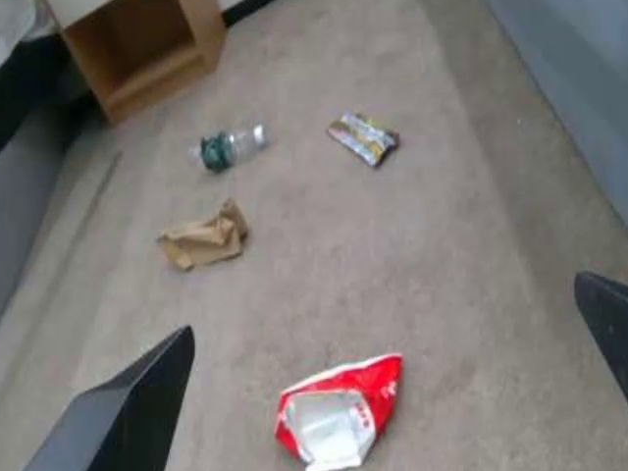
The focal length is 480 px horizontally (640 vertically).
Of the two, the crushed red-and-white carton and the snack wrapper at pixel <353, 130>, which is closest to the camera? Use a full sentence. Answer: Between the crushed red-and-white carton and the snack wrapper at pixel <353, 130>, the one that comes first in depth is the crushed red-and-white carton.
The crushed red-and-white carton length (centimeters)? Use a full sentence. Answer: The maximum extent of the crushed red-and-white carton is roughly 14.2 centimetres.
